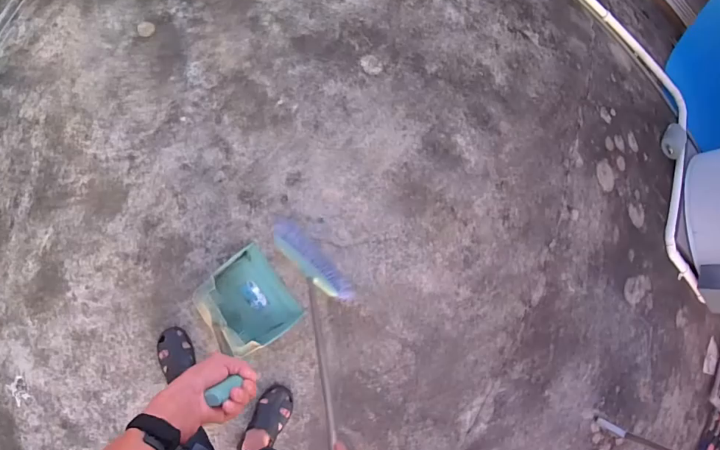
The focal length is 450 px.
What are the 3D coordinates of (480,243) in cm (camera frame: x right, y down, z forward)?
(38.4, 4.9, 139.1)

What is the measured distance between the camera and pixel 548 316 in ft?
4.741

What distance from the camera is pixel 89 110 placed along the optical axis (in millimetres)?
1103

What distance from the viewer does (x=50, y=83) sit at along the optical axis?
1.065 meters

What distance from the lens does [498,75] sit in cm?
147.6

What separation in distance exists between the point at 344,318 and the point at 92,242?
0.738 meters

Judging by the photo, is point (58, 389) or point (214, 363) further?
point (58, 389)

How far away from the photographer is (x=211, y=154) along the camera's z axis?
47.16 inches

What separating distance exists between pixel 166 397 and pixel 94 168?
91.1cm

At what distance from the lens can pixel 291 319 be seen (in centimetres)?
120.5

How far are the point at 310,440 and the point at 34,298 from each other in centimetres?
89.8

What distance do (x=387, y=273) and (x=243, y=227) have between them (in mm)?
426

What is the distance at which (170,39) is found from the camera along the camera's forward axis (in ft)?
3.914

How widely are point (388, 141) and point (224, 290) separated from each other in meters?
0.644

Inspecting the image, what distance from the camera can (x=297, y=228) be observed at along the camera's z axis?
1217 millimetres

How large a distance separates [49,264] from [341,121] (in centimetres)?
93.8

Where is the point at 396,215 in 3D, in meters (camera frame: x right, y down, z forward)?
(0.109, -0.027, 1.326)

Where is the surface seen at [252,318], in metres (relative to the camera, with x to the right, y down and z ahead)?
(-0.285, 0.250, 1.160)

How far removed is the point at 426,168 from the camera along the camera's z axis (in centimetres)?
136.8
